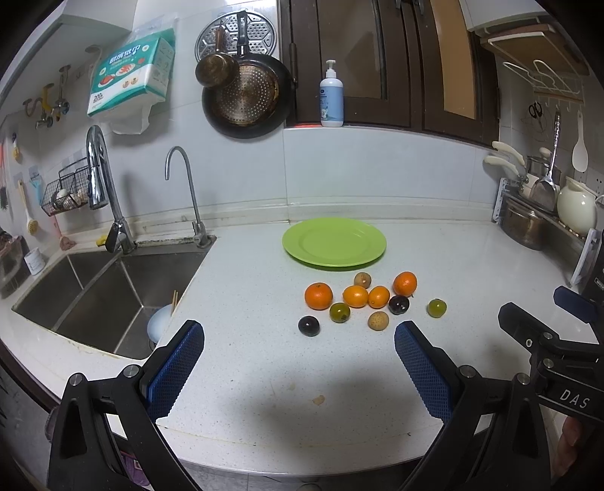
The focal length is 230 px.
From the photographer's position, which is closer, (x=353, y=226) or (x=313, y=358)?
(x=313, y=358)

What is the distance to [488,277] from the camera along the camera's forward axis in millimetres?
365

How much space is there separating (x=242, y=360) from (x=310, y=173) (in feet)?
1.559

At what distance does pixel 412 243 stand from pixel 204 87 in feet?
1.984

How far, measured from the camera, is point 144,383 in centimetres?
5.8

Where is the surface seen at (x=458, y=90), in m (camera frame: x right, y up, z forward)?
(0.515, 0.535, 0.470)

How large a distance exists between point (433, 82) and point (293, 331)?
77.0 centimetres

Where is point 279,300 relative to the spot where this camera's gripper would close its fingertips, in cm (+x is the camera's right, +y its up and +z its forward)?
(-3.0, -3.5, 22.7)

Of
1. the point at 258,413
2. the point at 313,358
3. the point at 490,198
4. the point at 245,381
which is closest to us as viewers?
the point at 258,413

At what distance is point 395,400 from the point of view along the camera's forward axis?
0.657ft

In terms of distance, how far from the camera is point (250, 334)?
29.7 cm

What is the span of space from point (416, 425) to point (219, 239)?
551 millimetres

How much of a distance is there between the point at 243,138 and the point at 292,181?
171 mm

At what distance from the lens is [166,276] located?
57.6 cm

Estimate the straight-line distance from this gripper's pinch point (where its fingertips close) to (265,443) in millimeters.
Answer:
156

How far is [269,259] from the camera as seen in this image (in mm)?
465

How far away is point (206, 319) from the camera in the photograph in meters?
0.321

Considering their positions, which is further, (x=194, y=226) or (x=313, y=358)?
(x=194, y=226)

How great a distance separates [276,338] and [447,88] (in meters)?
0.827

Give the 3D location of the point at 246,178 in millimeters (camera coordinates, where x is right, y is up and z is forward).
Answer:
(-138, 204, 577)

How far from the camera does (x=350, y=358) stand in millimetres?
257

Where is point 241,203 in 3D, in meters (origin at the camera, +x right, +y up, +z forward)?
(-0.159, 0.144, 0.614)

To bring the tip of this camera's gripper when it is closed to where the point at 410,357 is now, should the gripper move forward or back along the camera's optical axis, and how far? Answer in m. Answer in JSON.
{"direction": "back", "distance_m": 0.042}

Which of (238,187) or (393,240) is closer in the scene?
(393,240)

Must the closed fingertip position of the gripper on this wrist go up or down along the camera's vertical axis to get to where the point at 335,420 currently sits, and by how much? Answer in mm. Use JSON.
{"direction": "down", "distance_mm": 131}

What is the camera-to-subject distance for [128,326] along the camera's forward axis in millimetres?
550

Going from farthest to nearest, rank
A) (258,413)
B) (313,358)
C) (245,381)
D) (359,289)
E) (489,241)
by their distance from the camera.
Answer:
(489,241) > (359,289) > (313,358) > (245,381) > (258,413)
